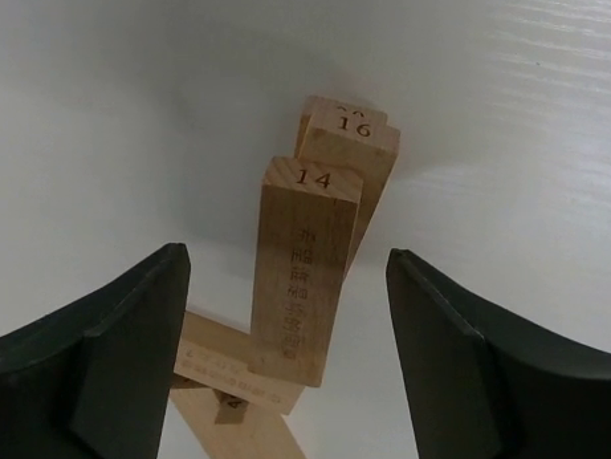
Does the extended centerline of the gripper come within 39 millimeters of the crosswise plank @ (231,378)?
(A) Yes
(B) No
B
